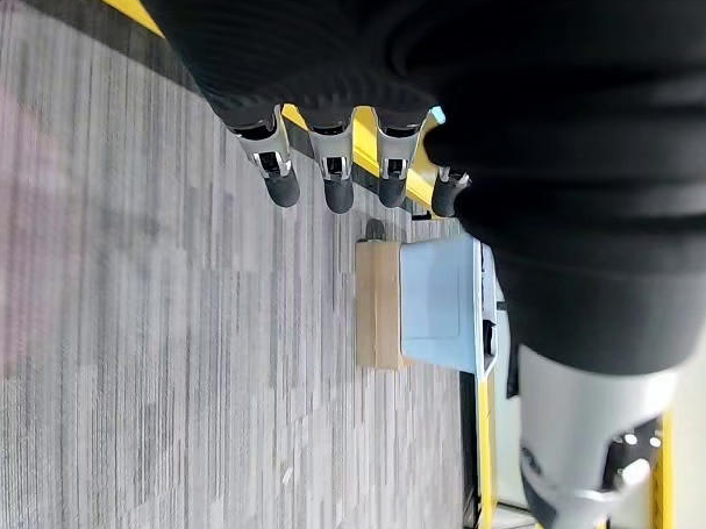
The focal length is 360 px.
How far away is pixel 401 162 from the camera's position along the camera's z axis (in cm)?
16.6

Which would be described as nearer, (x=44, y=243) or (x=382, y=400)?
(x=44, y=243)

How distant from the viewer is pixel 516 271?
68 millimetres

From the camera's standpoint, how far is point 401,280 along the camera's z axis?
108.9cm

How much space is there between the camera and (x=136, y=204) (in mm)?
576

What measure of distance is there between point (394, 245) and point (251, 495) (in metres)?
0.72

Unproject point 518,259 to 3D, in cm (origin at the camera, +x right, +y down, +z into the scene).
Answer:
(3.0, -0.1, 6.5)

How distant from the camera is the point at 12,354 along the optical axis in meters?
0.45

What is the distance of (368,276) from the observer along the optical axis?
1.11 metres

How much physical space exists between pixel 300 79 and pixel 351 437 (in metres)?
1.23

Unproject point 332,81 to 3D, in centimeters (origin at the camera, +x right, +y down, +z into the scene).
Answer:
(-0.4, -3.9, 8.1)

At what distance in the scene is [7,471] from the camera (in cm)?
44.4

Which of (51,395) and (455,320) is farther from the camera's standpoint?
(455,320)

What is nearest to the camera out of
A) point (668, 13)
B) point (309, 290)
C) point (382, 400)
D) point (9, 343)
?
point (668, 13)

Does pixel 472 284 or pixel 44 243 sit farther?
pixel 472 284

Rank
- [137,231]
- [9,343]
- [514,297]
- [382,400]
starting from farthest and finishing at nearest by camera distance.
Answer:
[382,400], [137,231], [9,343], [514,297]

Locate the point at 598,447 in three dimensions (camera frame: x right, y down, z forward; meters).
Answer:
(0.049, 0.037, 0.071)

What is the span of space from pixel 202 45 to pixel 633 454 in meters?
0.12

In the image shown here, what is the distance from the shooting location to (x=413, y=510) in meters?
1.65

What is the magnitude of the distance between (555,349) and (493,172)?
0.04 meters

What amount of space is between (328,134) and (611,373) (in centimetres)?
12.3

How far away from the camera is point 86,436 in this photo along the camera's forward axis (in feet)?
1.70

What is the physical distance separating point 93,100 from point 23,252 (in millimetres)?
227
